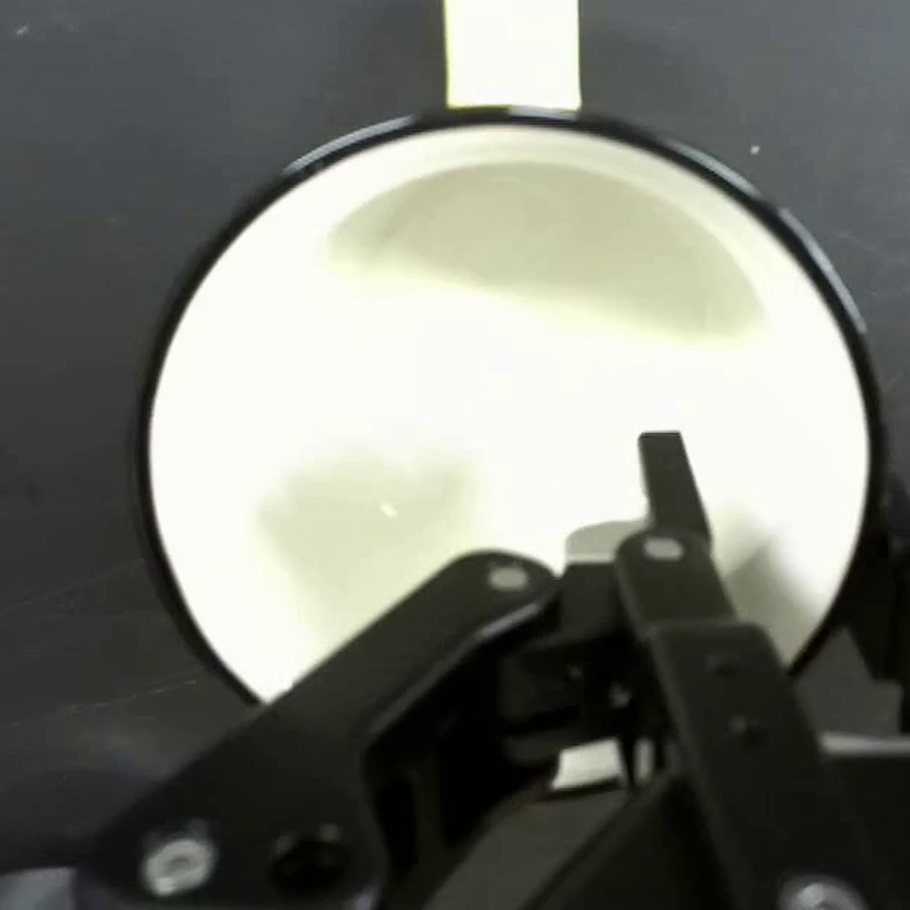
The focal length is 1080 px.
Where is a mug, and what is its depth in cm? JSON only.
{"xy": [333, 372], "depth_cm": 15.5}
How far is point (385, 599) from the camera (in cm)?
15.9
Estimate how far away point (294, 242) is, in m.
0.134
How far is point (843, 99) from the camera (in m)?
0.205
